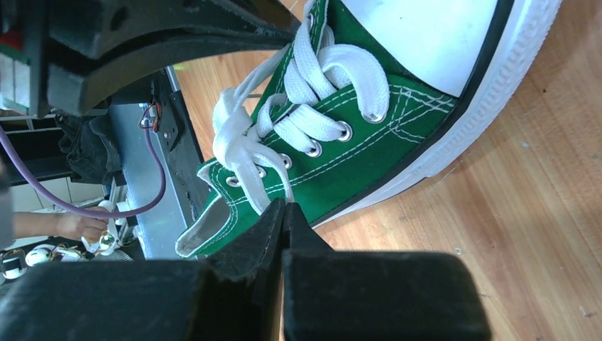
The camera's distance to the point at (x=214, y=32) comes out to 5.1 inches.
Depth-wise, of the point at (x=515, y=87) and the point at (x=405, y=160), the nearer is the point at (x=515, y=87).
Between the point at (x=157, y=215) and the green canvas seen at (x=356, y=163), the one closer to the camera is the green canvas seen at (x=356, y=163).
